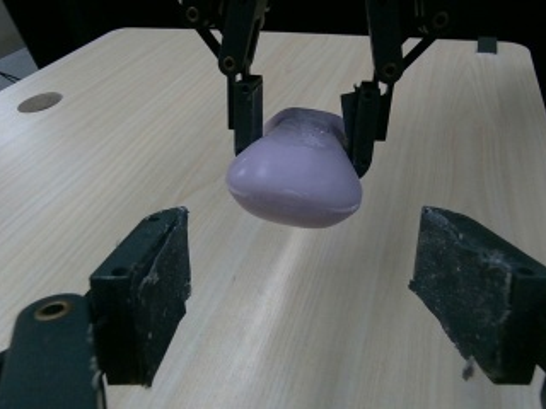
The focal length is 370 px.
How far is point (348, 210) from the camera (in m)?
0.139
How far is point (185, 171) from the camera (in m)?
0.308
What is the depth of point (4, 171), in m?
0.333
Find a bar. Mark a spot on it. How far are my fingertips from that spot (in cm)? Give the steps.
Where the fingertips would meet: pixel (304, 229), depth ≈ 11.4 cm
Bar: pixel (296, 174), depth ≈ 13.6 cm
Ahead = object depth − fingertip depth = 13.6 − 11.4 = 2.2 cm
Right of the fingertips ≈ -0.1 cm
Down from the fingertips ≈ -1.8 cm
Straight-line distance = √(ahead² + right² + down²) = √(2.2² + (-0.1)² + (-1.8)²) = 2.8 cm
